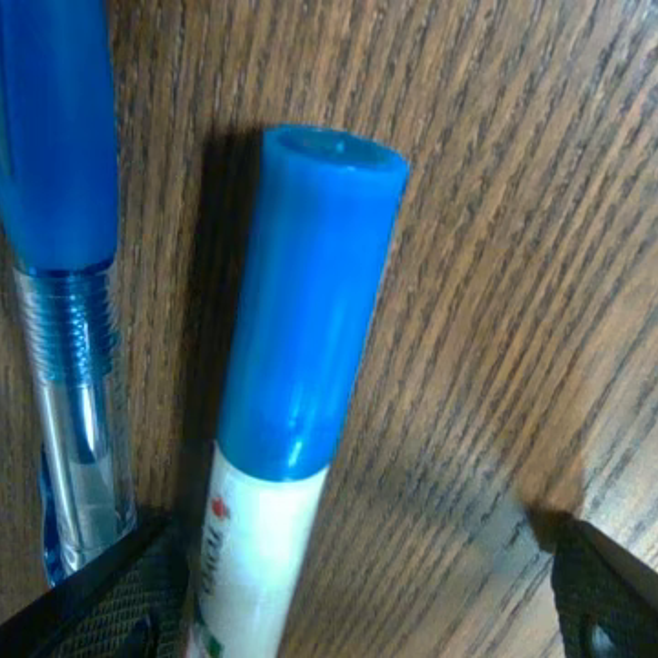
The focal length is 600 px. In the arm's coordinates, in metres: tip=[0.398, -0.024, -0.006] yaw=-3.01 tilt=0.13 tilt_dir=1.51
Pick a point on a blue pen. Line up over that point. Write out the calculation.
Blue pen: pixel (37, 39)
Where the gripper would land: (370, 528)
Error right in the image ≈ -0.029 m
Error up in the image ≈ 0.073 m
Image right, in the arm's axes = (cos(yaw), sin(yaw)) = (cos(-3.01), sin(-3.01)) = (-0.991, -0.131)
Image up, in the arm's axes = (-sin(yaw), cos(yaw)) = (0.131, -0.991)
Move = error right · image right + error up · image up = -0.029 · (-0.991, -0.131) + 0.073 · (0.131, -0.991) = (0.038, -0.069) m
Goal = tip + move = (0.398, -0.024) + (0.038, -0.069) = (0.436, -0.093) m
Distance to move = √(0.038² + (-0.069)²) = 0.079 m
Lined up before the move (within 0.02 m)? 0.079 ≥ 0.02, so no
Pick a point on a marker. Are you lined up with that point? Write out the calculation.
Marker: pixel (333, 176)
Where the gripper would land: (370, 528)
Error right in the image ≈ -0.004 m
Error up in the image ≈ 0.062 m
Image right, in the arm's axes = (cos(yaw), sin(yaw)) = (cos(-3.01), sin(-3.01)) = (-0.991, -0.131)
Image up, in the arm's axes = (-sin(yaw), cos(yaw)) = (0.131, -0.991)
Move = error right · image right + error up · image up = -0.004 · (-0.991, -0.131) + 0.062 · (0.131, -0.991) = (0.012, -0.061) m
Goal = tip + move = (0.398, -0.024) + (0.012, -0.061) = (0.410, -0.085) m
Distance to move = √(0.012² + (-0.061)²) = 0.062 m
Lined up (within 0.02 m)? 0.062 ≥ 0.02, so no
